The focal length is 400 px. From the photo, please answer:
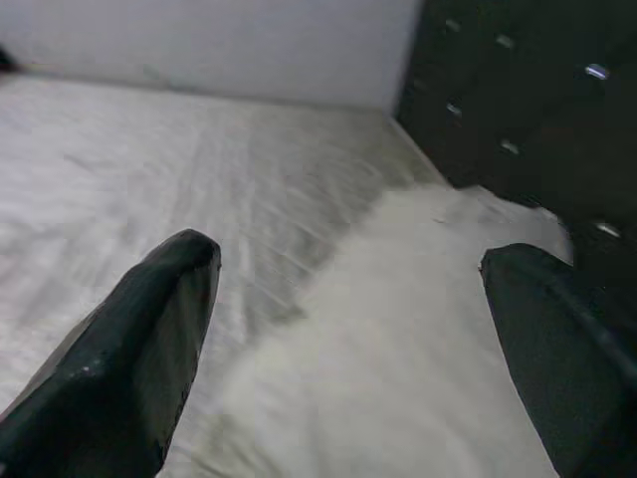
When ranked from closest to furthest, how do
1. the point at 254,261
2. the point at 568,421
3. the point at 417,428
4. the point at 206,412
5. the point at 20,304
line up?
the point at 568,421 < the point at 417,428 < the point at 206,412 < the point at 20,304 < the point at 254,261

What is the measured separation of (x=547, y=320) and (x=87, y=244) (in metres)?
0.718

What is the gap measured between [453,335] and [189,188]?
635mm

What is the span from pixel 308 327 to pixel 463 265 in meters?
0.194

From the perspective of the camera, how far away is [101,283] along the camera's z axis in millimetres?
592

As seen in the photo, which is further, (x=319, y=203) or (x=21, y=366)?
(x=319, y=203)

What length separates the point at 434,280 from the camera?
1.467ft

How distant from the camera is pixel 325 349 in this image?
0.390 m

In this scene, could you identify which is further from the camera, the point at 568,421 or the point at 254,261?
the point at 254,261

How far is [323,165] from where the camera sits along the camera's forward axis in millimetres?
1024

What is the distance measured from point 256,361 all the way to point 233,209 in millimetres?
444

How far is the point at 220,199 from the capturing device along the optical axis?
825mm

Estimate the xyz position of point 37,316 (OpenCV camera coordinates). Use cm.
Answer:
(-36.6, 10.7, 52.9)

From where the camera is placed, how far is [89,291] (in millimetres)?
576

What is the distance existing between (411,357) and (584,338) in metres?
0.318

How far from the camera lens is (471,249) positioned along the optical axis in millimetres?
500

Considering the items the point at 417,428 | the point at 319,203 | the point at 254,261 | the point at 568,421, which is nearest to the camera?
the point at 568,421

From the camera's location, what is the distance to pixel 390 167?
1.069 m

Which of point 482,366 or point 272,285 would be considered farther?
point 272,285

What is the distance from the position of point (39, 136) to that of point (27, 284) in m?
0.535

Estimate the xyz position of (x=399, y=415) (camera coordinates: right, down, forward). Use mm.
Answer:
(66, 148, 332)

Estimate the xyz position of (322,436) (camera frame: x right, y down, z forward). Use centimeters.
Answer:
(0.3, 17.0, 34.1)

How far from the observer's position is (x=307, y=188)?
0.914 metres
